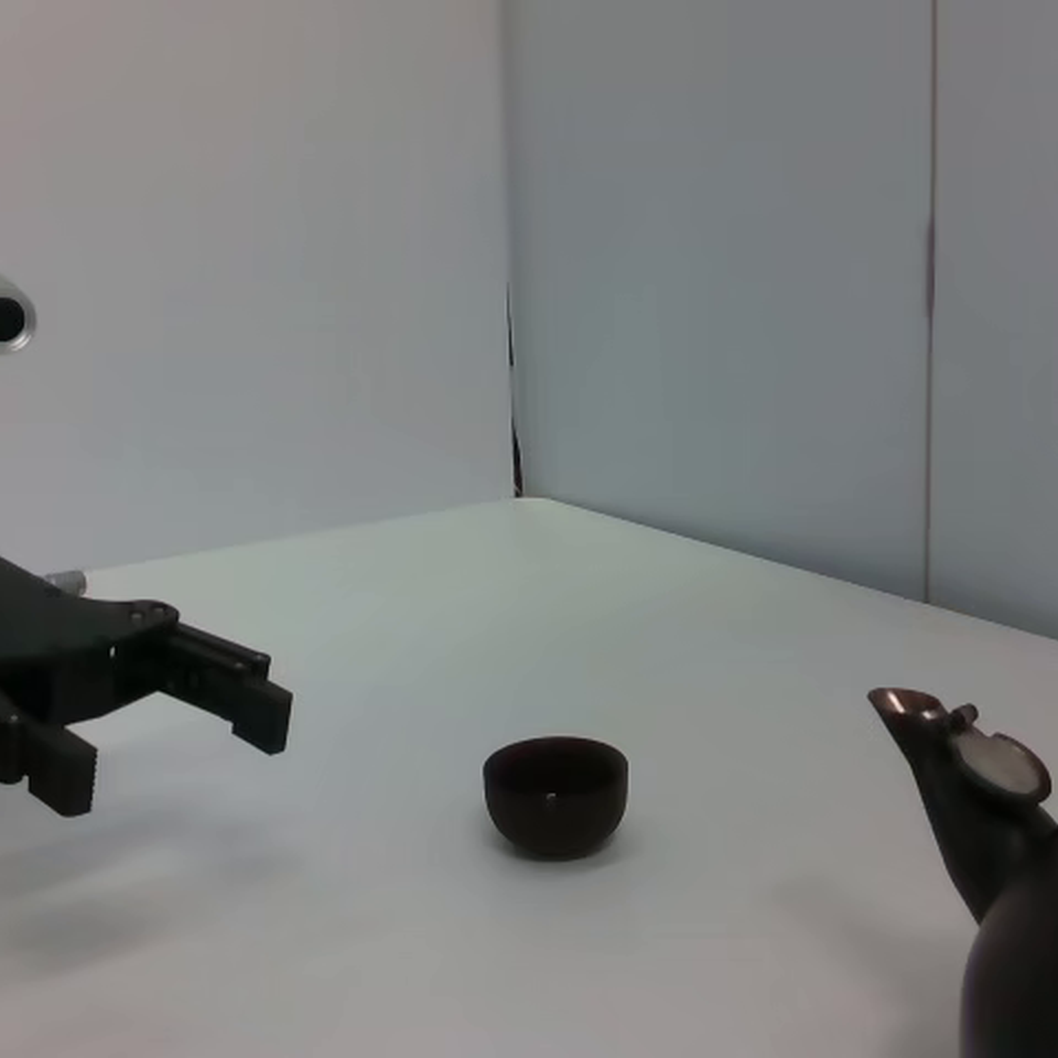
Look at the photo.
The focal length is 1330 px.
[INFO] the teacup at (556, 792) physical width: 5cm.
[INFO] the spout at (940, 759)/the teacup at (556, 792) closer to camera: The spout.
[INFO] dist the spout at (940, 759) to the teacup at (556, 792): 18cm.
